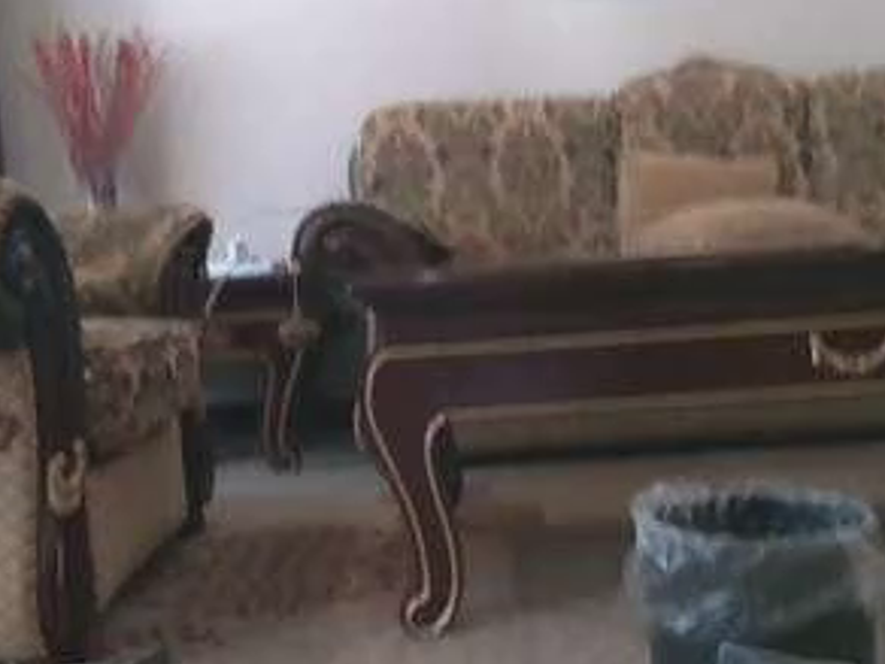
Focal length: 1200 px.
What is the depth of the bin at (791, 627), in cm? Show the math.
Real size ≈ 20.9 cm
Opposite edges: (647, 627), (877, 627)
Apparent size = 877 - 647 = 230 px
Depth = focal length × real size / apparent size = 1200 × 20.9 / 230 = 109.0 cm
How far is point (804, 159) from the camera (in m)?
3.406
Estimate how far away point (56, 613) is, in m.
1.583
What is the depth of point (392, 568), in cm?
208.6
